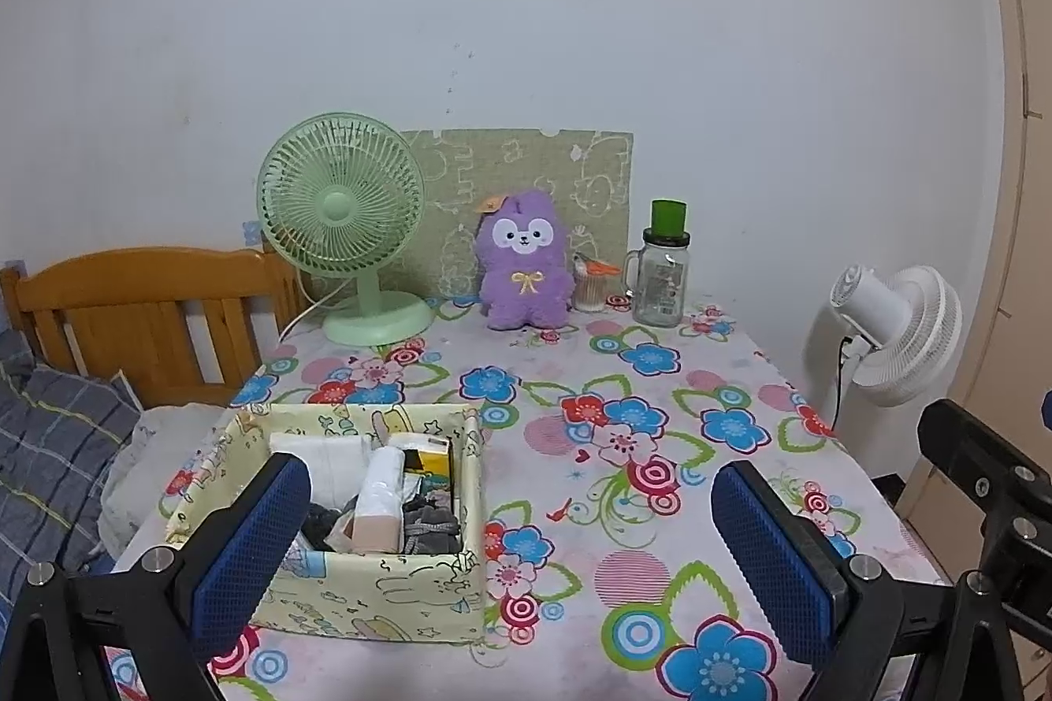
Question: If the arm must approach the purple plush toy from the side without crossing over the green desk fan in the image, should it come from the right or left?
Answer: right

Question: Suppose the image is mirrored so that its top and bottom trade places. Is the green desk fan then on the left or right side?
Answer: left

Question: Does the wooden headboard at column 119, row 299 come before or after the image centre in a left-to-right scan?
Answer: before

Question: Does the right half of the photo contain more or less of the wooden headboard at column 119, row 299 than the left half?
Answer: less

